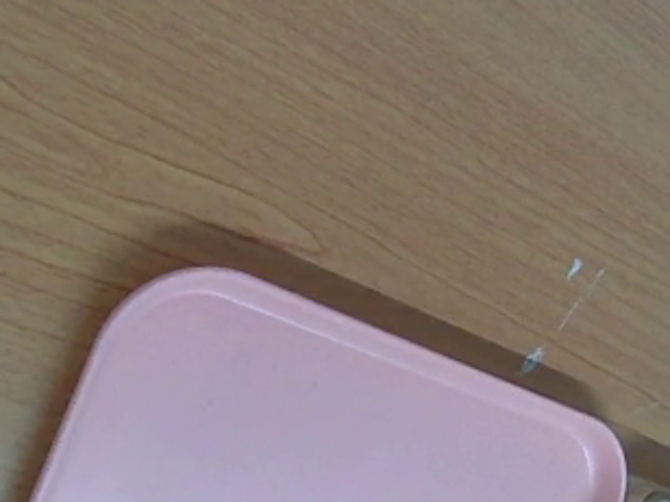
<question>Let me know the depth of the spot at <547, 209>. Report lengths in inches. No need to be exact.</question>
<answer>12 inches</answer>
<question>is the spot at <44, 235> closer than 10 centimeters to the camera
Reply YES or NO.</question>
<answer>NO</answer>
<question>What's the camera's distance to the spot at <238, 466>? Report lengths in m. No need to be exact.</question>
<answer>0.27 meters</answer>
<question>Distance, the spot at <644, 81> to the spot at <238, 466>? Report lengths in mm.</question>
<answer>204 millimeters</answer>
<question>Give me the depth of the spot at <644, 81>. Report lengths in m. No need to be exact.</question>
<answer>0.32 meters</answer>
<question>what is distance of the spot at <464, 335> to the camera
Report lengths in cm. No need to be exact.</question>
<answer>31 centimeters</answer>
